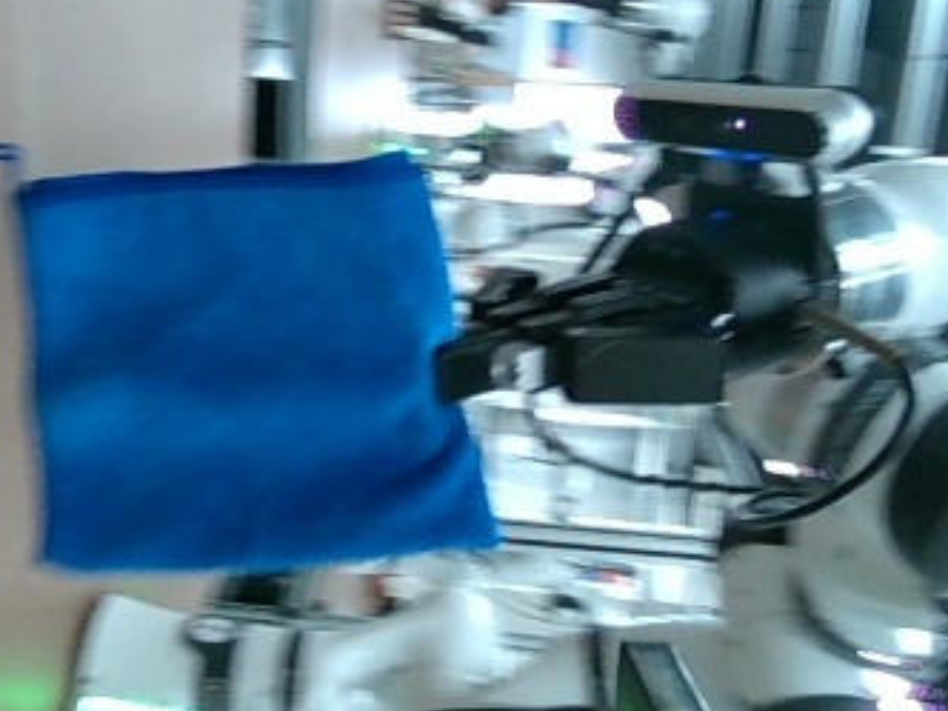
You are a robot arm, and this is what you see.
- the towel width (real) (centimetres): 13.6
